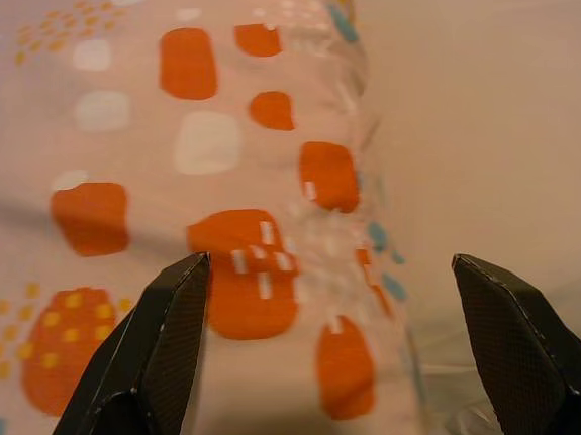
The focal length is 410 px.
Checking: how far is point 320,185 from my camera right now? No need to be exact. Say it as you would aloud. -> Six inches
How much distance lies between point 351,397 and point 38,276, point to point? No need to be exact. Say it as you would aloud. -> Four inches
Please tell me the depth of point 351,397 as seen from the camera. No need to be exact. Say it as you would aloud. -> Five inches
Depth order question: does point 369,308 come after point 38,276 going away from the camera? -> Yes
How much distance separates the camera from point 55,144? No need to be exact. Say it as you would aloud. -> Six inches
